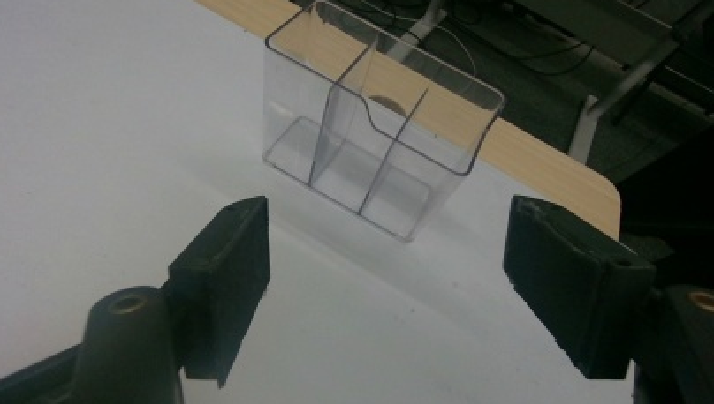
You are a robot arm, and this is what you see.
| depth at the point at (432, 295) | 25.7 cm |
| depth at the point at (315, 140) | 23.8 cm |
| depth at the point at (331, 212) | 27.2 cm |
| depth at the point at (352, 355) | 22.5 cm |
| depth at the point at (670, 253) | 111.9 cm |
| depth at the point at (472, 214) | 30.1 cm |
